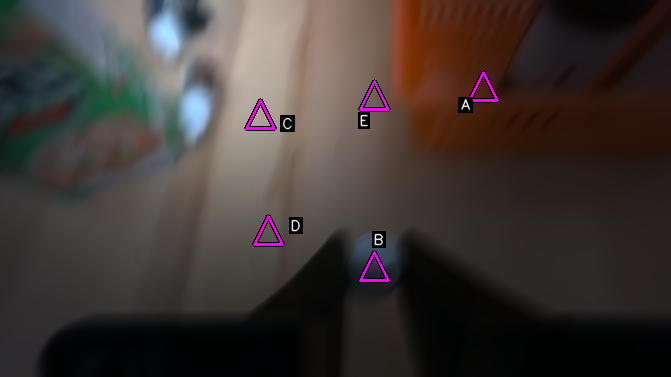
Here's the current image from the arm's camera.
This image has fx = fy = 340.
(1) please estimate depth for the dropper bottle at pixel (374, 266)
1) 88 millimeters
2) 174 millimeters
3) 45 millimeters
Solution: 1) 88 millimeters
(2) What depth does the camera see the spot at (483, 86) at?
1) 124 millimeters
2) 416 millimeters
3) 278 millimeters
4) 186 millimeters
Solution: 4) 186 millimeters
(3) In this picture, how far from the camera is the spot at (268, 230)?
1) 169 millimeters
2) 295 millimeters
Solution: 1) 169 millimeters
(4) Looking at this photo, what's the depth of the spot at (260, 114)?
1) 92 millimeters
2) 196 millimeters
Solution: 2) 196 millimeters
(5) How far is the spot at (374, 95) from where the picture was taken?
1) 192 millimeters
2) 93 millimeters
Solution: 1) 192 millimeters
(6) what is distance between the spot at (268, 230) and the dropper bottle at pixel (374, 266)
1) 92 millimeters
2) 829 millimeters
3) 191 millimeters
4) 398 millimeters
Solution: 1) 92 millimeters
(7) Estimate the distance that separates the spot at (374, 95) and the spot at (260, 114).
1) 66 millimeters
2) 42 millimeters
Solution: 1) 66 millimeters
